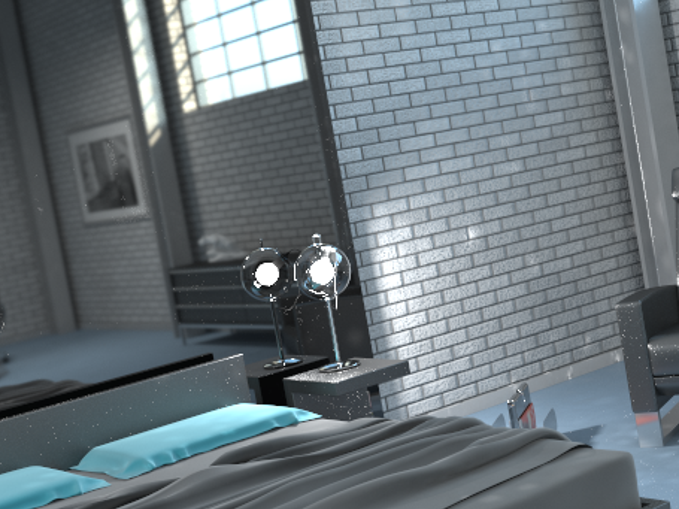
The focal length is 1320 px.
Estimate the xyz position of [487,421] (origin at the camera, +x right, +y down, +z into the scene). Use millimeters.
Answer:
(730, 825, 6525)

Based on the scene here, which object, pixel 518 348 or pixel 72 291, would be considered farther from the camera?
pixel 518 348

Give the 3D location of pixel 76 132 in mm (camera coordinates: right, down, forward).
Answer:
(-1069, -499, 5408)

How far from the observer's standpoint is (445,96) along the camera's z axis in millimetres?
6750

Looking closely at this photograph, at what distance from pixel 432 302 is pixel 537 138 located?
1157mm

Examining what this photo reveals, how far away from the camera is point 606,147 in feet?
24.4

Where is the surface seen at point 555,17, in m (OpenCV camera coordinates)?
(1.19, -1.30, 7.23)

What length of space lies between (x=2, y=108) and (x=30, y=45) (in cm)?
29

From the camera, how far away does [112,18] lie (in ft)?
18.1

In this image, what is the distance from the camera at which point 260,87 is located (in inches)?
233

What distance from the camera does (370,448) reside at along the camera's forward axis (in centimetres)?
421

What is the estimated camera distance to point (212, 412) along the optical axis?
212 inches

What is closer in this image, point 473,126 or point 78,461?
point 78,461

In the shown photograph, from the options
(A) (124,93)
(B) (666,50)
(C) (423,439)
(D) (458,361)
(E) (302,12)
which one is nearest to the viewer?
(C) (423,439)

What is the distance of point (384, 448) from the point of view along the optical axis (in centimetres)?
421

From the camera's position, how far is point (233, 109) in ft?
19.2

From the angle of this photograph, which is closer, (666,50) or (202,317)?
(202,317)

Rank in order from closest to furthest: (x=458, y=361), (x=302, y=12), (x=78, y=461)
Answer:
(x=78, y=461)
(x=302, y=12)
(x=458, y=361)

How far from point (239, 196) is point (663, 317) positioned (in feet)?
6.29

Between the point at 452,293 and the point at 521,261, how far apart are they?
508mm

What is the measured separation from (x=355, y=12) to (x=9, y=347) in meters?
2.40

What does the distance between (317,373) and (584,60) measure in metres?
2.67

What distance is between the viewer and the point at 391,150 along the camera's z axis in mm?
6537
